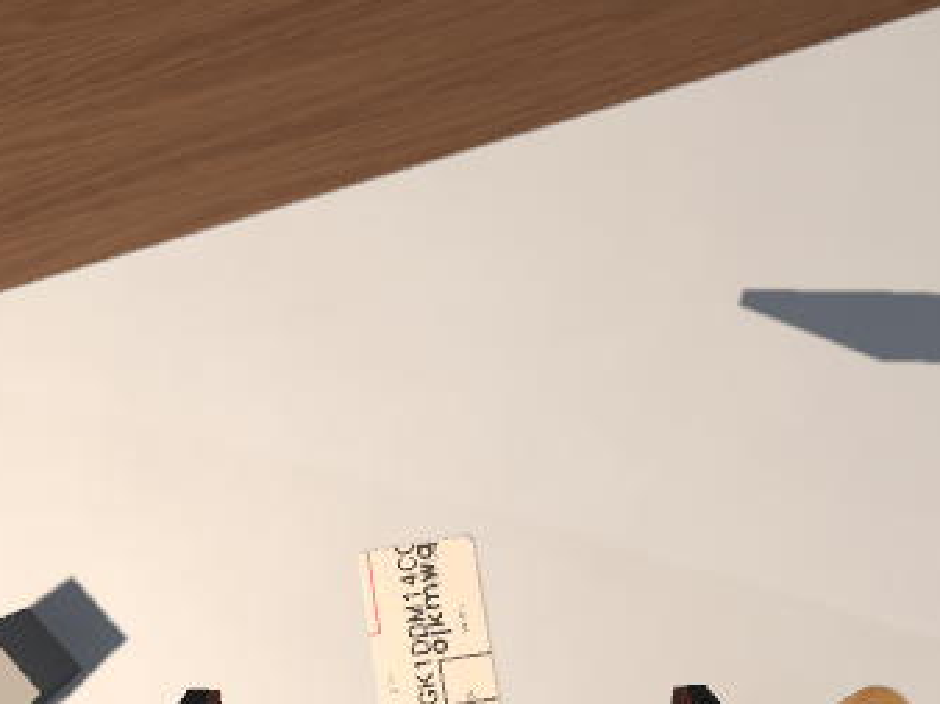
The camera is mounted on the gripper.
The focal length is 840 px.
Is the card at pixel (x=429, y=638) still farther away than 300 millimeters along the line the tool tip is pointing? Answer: No.
